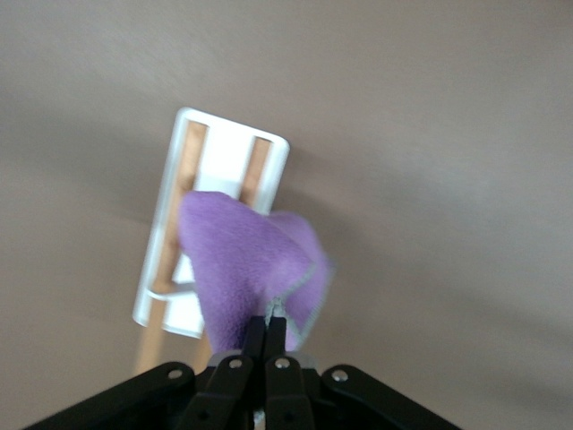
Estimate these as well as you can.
Input: I'd like the distance from the camera to pixel 174,326.
Output: About 0.392 m.
Input: I'd like the distance from the camera to the towel.
Output: About 0.172 m.
